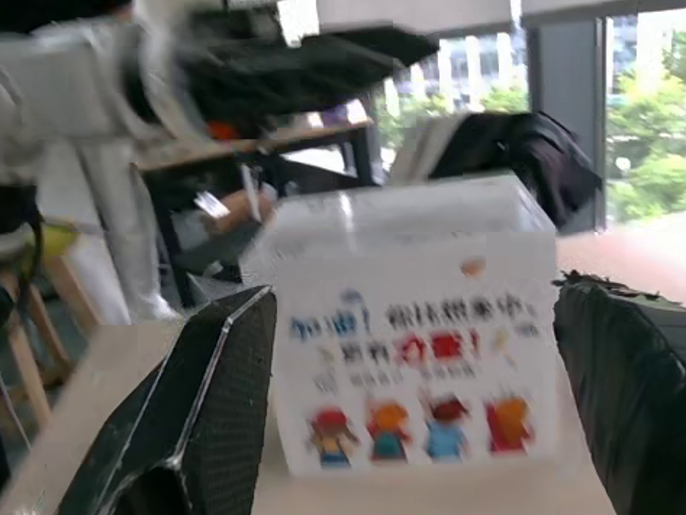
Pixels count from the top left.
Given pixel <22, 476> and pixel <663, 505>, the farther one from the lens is pixel <22, 476>.
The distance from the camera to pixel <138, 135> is 292 mm.
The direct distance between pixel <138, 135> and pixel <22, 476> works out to 233 mm.
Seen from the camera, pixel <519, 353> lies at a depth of 309 mm.
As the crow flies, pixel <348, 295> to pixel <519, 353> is 99 mm.
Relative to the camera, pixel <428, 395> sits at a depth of 328 mm.
